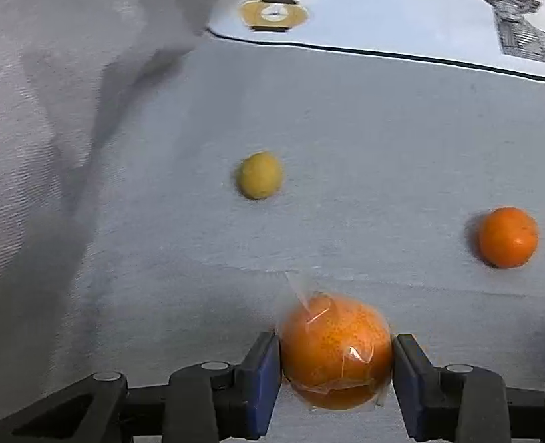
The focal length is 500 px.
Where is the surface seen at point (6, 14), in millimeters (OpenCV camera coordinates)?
(-120, -89, 181)

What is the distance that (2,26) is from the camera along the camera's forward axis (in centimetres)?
17.8

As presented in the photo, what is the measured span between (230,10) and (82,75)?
9.49 inches

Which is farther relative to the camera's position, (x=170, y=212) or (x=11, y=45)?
(x=170, y=212)

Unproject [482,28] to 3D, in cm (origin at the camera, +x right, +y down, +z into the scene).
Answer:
(20.0, -19.1, 42.7)

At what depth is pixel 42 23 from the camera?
19.4 cm

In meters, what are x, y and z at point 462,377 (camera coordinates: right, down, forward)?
(0.041, 0.034, 0.098)

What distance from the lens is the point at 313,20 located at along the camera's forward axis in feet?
1.37

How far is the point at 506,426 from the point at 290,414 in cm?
18.4

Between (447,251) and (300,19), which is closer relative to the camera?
(447,251)

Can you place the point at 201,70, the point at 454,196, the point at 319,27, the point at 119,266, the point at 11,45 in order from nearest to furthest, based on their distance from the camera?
1. the point at 11,45
2. the point at 119,266
3. the point at 454,196
4. the point at 201,70
5. the point at 319,27

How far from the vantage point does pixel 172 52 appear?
0.29 m

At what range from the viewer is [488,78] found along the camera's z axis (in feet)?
1.27

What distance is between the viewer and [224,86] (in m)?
0.36

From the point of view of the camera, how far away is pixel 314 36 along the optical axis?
40.5 centimetres

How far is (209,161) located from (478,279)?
18.9 cm

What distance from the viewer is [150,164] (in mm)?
318

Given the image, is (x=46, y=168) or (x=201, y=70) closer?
(x=46, y=168)

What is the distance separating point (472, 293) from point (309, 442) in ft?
0.44

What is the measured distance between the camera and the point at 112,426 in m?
0.08

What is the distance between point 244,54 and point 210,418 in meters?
0.35

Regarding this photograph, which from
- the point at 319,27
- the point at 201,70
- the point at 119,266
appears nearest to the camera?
the point at 119,266

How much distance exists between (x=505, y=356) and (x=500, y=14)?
0.36 m
